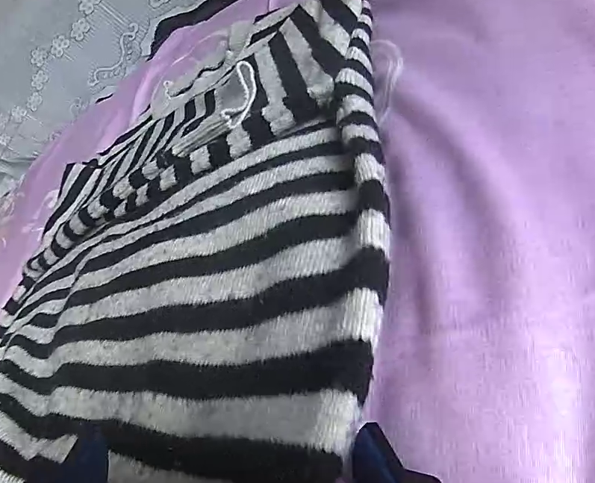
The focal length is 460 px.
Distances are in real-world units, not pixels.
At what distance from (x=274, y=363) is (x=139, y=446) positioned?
0.063m

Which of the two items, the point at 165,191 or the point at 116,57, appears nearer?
the point at 165,191

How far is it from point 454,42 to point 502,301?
0.150 metres

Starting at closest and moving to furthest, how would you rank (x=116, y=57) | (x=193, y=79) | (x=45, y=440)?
1. (x=45, y=440)
2. (x=193, y=79)
3. (x=116, y=57)

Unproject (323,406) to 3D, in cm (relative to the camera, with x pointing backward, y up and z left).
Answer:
(-11.4, -4.3, -0.8)

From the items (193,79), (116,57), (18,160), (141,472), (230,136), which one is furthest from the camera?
(18,160)

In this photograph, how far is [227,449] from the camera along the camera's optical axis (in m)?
0.124

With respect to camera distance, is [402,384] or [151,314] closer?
[402,384]

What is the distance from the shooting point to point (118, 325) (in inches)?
8.19

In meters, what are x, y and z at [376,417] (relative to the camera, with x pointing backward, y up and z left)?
(-0.116, -0.047, -0.023)

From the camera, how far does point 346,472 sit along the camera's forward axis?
10.3 centimetres

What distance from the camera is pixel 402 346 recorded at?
12.6 centimetres

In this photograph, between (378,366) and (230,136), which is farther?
(230,136)

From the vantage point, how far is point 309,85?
25.0 cm

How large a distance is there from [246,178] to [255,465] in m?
0.148

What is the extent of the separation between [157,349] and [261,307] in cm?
5.4

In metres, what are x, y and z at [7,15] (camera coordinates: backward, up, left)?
(-0.685, 0.482, 0.549)

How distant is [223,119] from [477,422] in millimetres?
239

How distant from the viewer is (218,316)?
6.80 inches

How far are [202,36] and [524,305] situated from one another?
1.725 feet

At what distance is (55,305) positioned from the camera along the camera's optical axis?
297 millimetres

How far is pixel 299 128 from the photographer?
246mm

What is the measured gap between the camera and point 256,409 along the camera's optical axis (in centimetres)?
12.8
